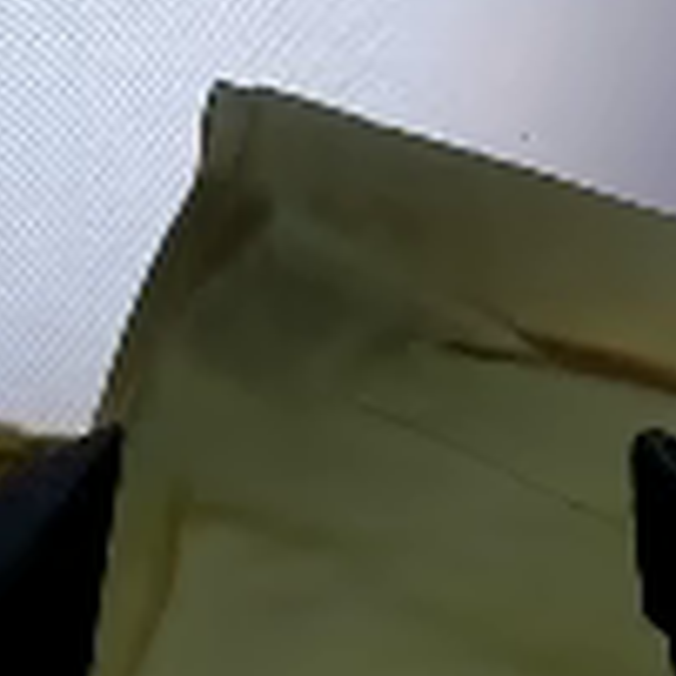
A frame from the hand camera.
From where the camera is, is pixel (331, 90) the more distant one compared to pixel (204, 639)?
Yep
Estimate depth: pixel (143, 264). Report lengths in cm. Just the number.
28.8
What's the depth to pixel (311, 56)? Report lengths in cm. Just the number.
28.5
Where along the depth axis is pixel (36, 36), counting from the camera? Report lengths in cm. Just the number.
27.1
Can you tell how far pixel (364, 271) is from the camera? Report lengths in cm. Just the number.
29.1
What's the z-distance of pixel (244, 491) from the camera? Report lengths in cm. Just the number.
28.6
